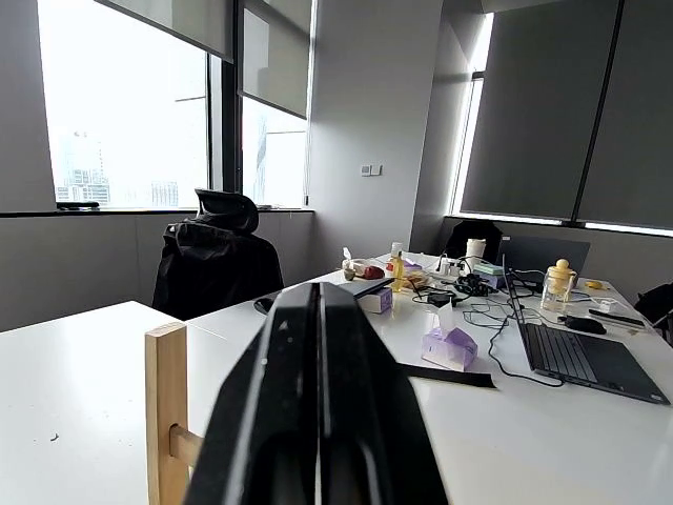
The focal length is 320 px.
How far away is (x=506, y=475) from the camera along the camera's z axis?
0.45 m

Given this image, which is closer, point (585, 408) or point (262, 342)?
point (262, 342)

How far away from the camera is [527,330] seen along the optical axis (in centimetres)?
92.2

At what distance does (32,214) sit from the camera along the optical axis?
121.1 centimetres

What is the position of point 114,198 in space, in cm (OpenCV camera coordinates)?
(-105.5, -36.9, 160.1)

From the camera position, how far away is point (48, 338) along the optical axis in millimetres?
722

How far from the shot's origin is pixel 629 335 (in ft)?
3.12

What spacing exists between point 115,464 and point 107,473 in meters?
0.02

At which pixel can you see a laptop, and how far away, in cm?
(583,363), 75.5 cm

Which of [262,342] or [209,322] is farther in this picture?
[209,322]

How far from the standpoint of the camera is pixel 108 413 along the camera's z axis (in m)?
0.51

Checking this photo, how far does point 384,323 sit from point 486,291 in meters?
0.58

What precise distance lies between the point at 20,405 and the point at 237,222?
75.2 cm

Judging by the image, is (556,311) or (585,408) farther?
(556,311)

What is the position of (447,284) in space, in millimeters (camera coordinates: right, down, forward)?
(512, 53, 1338)

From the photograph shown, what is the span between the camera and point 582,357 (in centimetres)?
78.6

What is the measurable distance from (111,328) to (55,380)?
0.22 m

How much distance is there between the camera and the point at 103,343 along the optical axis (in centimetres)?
72.0
